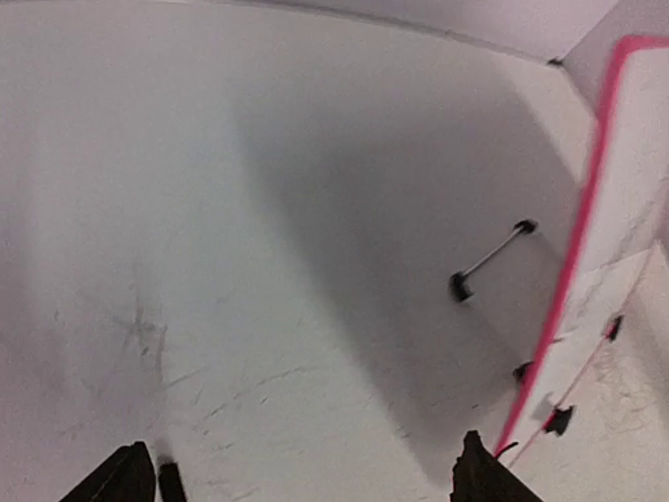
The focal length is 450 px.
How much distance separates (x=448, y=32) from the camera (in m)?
0.646

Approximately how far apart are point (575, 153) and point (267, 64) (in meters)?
0.477

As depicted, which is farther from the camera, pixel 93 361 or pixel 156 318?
pixel 156 318

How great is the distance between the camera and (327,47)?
479 mm

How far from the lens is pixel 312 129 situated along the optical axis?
1.336 feet

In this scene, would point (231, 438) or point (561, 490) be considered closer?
point (231, 438)

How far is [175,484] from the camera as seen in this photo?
0.767 ft

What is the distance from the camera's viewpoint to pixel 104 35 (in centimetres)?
36.2

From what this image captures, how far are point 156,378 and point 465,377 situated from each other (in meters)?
0.240

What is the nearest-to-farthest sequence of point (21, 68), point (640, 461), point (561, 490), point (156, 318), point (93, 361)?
point (93, 361), point (156, 318), point (21, 68), point (561, 490), point (640, 461)

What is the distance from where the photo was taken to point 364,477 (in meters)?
0.286

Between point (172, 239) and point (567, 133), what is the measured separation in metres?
0.611

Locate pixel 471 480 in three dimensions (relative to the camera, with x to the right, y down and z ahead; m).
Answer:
(0.028, 0.047, 0.082)

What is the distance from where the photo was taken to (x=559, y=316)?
0.179 metres

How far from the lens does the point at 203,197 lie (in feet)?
1.087

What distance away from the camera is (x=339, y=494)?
10.76 inches

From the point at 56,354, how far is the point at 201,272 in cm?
11.4

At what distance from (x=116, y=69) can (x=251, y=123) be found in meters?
0.135

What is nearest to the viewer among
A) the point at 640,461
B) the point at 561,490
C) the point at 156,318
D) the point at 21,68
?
the point at 156,318

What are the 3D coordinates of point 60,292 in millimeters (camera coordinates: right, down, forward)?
(-176, 28, 256)

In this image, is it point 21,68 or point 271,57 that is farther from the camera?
point 271,57

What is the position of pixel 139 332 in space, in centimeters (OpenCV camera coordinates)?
(-12.4, 5.3, 26.9)

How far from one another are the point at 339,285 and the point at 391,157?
6.11 inches
